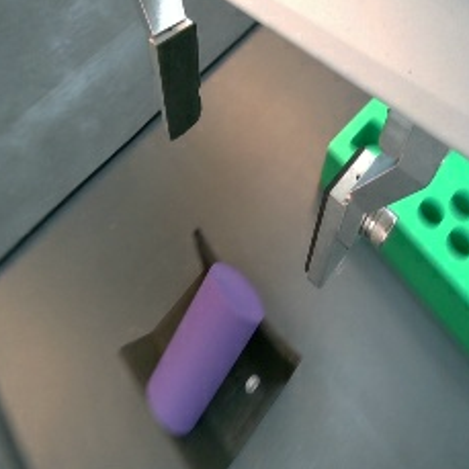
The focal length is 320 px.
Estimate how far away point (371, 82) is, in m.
0.073
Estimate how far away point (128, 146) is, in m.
0.405
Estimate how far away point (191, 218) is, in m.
0.367
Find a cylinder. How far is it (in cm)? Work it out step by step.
Location: (226, 312)
Opposite edges: (175, 335), (230, 366)
Size in pixels = √((230 − 175)² + (366 − 335)²) = 63 px
Real size ≈ 4.7 cm
Distance from the camera = focal length × real size ÷ size in pixels = 320 × 4.7 ÷ 63 = 23.9 cm
